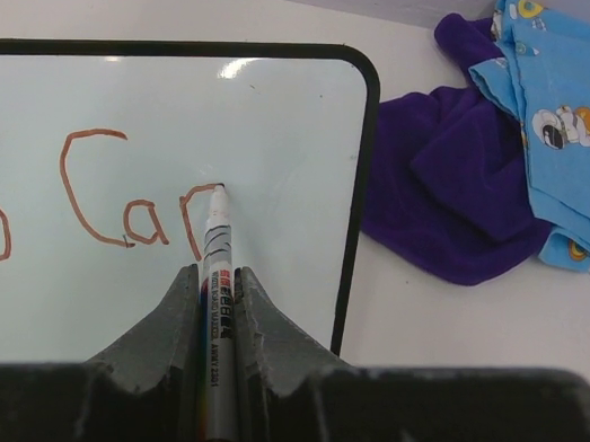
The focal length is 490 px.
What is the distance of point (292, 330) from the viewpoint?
9.5cm

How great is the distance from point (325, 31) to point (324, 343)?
0.351 meters

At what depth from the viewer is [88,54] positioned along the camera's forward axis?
6.88 inches

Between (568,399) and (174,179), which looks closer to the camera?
(568,399)

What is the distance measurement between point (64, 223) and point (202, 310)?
10.9 cm

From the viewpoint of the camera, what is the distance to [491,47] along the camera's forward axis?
0.477 meters

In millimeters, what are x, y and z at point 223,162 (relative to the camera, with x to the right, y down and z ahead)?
(-30, -24, 203)

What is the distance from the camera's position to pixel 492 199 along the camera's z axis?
14.91 inches

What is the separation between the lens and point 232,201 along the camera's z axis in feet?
0.691

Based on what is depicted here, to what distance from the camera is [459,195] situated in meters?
0.382

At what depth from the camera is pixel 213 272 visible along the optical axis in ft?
0.454

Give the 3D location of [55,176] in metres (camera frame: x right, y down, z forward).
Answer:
(-0.099, -0.019, 0.190)

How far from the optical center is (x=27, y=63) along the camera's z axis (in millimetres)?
170

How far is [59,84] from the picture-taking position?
0.576 ft

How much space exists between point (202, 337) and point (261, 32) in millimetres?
423

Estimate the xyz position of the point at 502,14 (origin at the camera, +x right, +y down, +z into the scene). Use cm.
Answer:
(19.9, -20.2, 50.8)

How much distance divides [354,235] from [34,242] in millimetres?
143

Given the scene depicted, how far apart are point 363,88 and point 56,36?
13.86 inches

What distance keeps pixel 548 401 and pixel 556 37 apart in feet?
1.791

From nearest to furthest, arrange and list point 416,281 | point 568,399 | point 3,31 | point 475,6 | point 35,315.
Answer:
point 568,399 → point 35,315 → point 416,281 → point 3,31 → point 475,6

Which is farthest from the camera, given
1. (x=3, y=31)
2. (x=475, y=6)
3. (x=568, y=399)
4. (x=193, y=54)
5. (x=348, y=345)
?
(x=475, y=6)

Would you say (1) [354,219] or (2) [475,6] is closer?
(1) [354,219]

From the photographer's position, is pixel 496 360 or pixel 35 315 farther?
pixel 496 360
